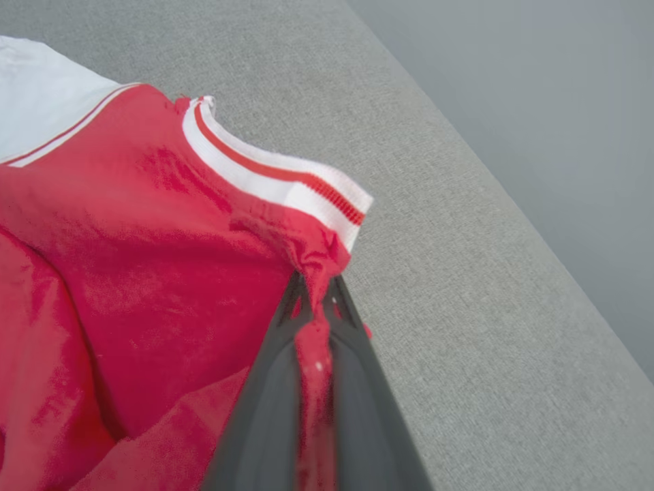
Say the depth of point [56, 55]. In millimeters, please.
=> Approx. 234 mm.
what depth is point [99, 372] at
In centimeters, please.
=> Approx. 16.3 cm.
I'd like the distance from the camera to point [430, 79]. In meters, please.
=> Approx. 0.548 m.
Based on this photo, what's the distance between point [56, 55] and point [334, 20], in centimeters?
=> Approx. 24.3 cm.
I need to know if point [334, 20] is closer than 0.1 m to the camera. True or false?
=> False.
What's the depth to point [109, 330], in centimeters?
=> Approx. 16.3 cm.
